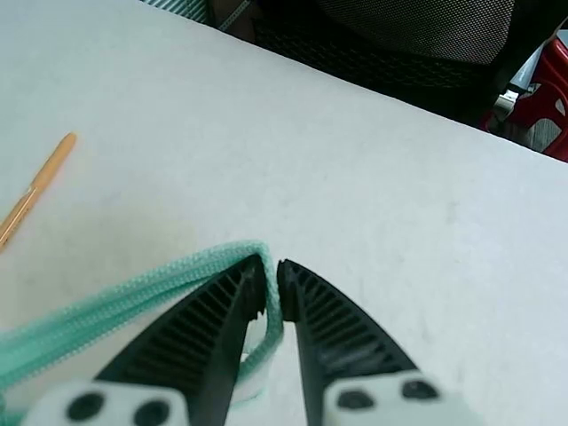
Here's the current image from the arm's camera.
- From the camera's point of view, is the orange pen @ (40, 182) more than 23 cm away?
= yes
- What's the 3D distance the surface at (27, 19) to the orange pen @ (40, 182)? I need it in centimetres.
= 17
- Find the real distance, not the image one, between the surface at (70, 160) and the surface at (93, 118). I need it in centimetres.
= 4
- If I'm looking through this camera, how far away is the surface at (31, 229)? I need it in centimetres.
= 29
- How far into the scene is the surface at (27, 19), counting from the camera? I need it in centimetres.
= 36
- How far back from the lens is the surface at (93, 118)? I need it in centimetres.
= 33
